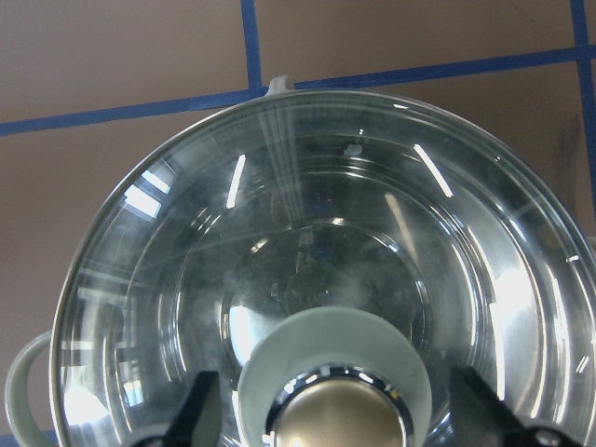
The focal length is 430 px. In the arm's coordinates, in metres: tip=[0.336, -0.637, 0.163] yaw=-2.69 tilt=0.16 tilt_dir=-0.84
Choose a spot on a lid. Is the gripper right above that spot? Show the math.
Lid: pixel (301, 200)
Spot straight below the gripper: (332, 382)
Offset right in the image ≈ -0.014 m
Offset up in the image ≈ 0.079 m
Image right, in the arm's axes = (cos(yaw), sin(yaw)) = (cos(-2.69), sin(-2.69)) = (-0.900, -0.436)
Image up, in the arm's axes = (-sin(yaw), cos(yaw)) = (0.436, -0.900)
Move = offset right × image right + offset up × image up = -0.014 × (-0.900, -0.436) + 0.079 × (0.436, -0.900) = (0.047, -0.065) m
Goal = tip + move = (0.336, -0.637) + (0.047, -0.065) = (0.383, -0.702) m
Distance to move = √(0.047² + (-0.065)²) = 0.080 m
Lined up (within 0.02 m)? 0.080 ≥ 0.02, so no
